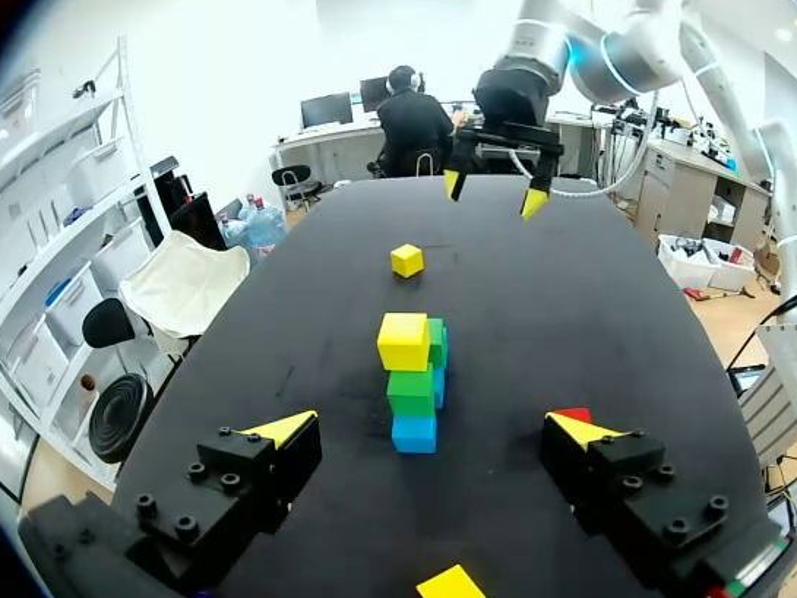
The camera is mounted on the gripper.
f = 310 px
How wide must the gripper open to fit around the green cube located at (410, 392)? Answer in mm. 31
